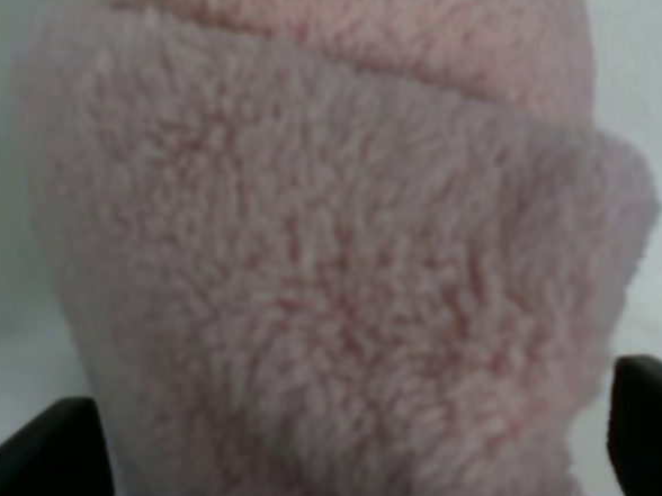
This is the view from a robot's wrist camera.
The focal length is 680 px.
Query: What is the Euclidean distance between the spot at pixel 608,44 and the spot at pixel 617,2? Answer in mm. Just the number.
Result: 8
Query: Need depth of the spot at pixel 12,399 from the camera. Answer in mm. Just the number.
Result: 152
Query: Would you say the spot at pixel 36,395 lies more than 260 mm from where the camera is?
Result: No
